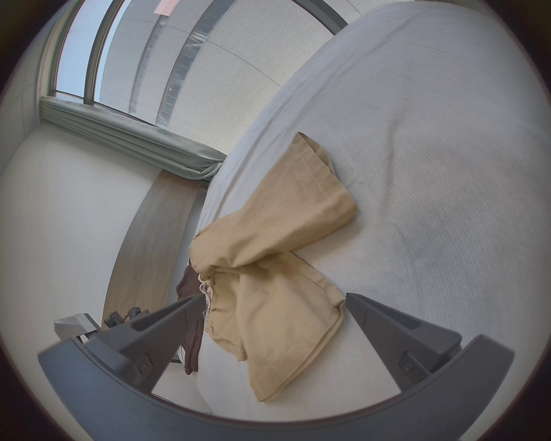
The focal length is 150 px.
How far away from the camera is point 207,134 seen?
1072mm

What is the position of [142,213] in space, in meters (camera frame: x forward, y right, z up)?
(0.867, -0.981, 0.054)

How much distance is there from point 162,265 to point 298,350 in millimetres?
1058

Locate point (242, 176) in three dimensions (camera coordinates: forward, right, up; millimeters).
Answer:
(514, -118, 157)

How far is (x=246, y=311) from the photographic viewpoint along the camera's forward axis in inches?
6.33

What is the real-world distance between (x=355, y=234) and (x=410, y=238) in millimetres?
52

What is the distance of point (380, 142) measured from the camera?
13.8cm

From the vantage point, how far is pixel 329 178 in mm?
158

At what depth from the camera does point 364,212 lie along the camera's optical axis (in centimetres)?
13.6

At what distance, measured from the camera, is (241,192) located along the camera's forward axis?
0.46 meters

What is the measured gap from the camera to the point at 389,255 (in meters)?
0.10

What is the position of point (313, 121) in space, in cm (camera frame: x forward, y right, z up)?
(27.1, 7.8, 20.8)

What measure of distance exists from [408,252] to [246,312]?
0.18m

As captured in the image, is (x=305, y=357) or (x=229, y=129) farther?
(x=229, y=129)

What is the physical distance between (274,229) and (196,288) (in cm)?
44.0

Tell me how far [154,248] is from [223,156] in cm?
92.0

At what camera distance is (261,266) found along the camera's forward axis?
20.9 cm

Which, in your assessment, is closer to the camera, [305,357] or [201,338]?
[305,357]

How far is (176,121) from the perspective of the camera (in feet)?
3.05

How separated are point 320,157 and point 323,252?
0.414ft

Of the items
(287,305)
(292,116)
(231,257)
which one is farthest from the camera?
(292,116)

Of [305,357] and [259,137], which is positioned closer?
[305,357]

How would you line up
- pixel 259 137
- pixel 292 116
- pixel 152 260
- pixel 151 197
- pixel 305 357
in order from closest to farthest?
pixel 305 357 < pixel 292 116 < pixel 259 137 < pixel 152 260 < pixel 151 197
